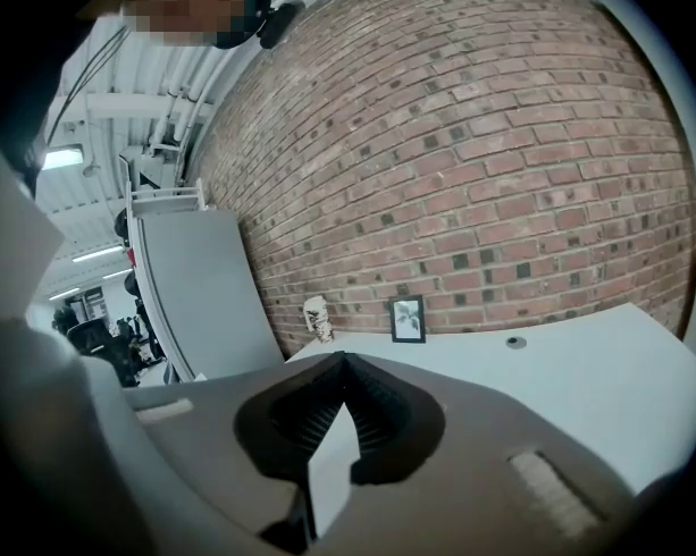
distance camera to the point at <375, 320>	0.645 meters.
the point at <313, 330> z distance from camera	0.687 meters.
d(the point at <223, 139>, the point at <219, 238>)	0.808 meters.
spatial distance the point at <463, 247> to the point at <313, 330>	0.612 meters.
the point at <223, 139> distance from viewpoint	0.829 meters.
